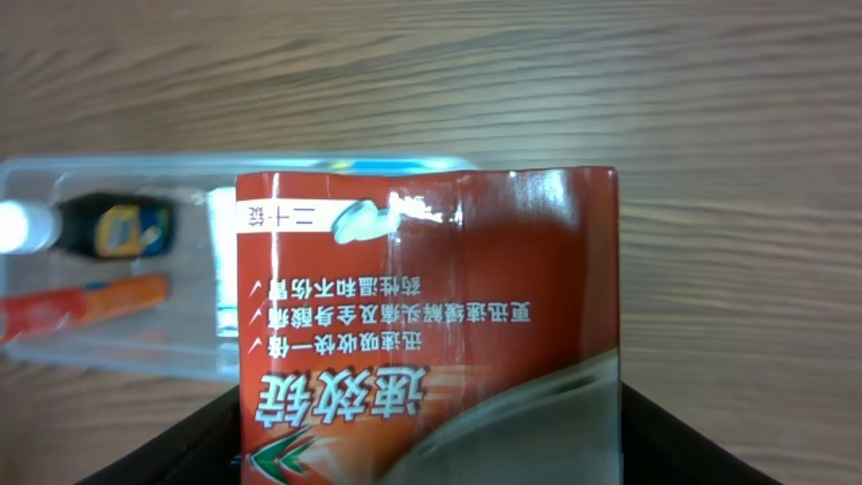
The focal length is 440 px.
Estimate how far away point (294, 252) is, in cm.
7.4
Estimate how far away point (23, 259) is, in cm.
40.6
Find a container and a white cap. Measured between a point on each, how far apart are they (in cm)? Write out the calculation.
Container: pixel (175, 338), depth ≈ 38.0 cm
White cap: pixel (31, 221), depth ≈ 26.3 cm
Offset in the image plane ≈ 10.0 cm
Depth offset = 38.0 - 26.3 = 11.7 cm
Distance = √(offset in the image plane² + depth offset²) = √(10.0² + 11.7²) = 15.4 cm
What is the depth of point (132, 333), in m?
0.387
